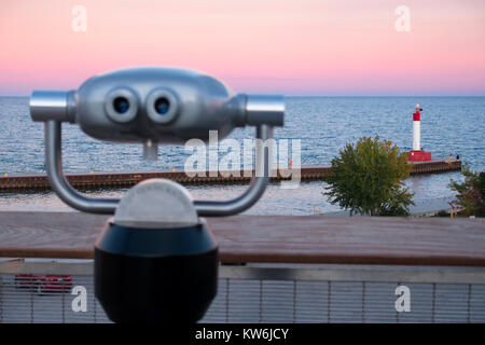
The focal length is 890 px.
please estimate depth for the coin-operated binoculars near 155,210 Approx. 77 inches
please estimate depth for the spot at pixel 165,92 Approx. 73 inches
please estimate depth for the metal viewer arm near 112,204 Approx. 81 inches
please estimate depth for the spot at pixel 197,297 Approx. 76 inches
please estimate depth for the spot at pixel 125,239 Approx. 75 inches
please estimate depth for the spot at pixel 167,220 Approx. 77 inches
